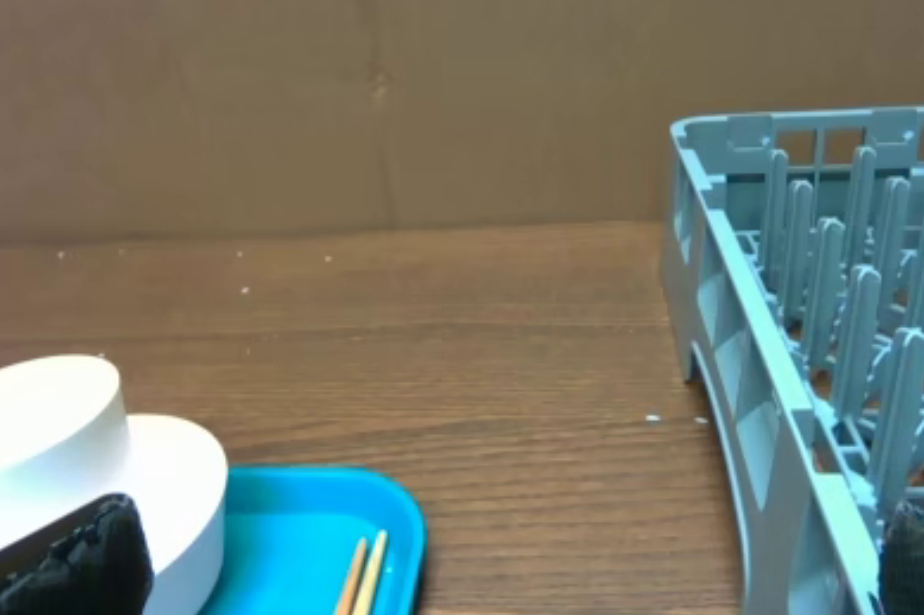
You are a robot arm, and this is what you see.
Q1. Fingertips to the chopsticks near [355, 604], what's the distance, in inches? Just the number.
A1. 9.6

